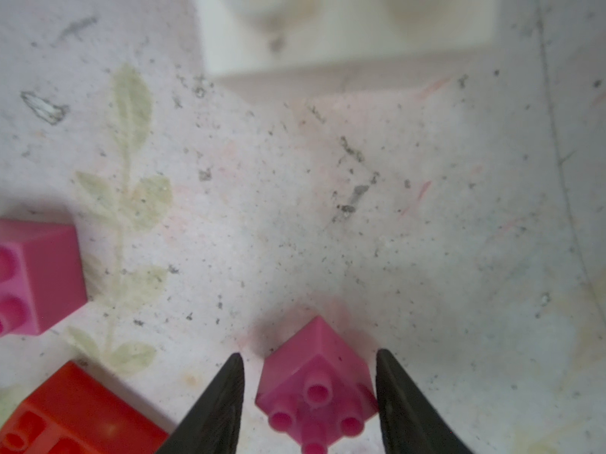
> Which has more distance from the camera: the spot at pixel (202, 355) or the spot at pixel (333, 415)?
the spot at pixel (202, 355)
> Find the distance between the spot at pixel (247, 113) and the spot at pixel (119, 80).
roughly 1.7 inches
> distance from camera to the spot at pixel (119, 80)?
roughly 3.3 inches
